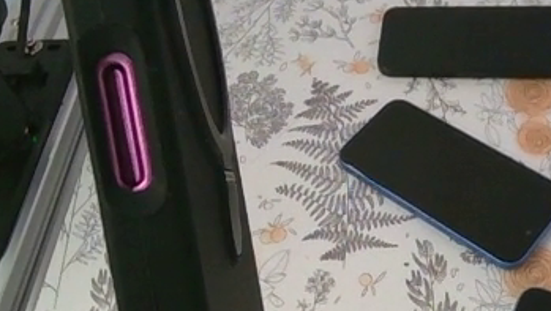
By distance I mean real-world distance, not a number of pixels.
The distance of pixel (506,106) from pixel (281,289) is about 20.7 centimeters.
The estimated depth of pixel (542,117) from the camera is 46.2 centimeters.
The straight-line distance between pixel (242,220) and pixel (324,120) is 38.1 centimeters.
